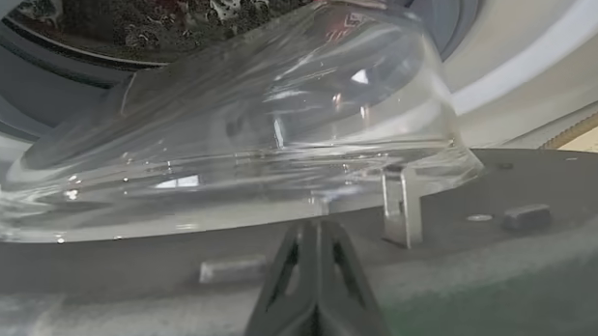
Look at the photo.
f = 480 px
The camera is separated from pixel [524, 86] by 350 millimeters.
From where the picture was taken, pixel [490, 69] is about 329 millimeters away.
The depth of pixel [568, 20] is 269 millimeters.
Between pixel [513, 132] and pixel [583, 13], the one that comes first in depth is pixel [583, 13].
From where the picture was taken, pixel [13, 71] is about 306 millimeters away.
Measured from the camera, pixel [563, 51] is 293 millimeters away.
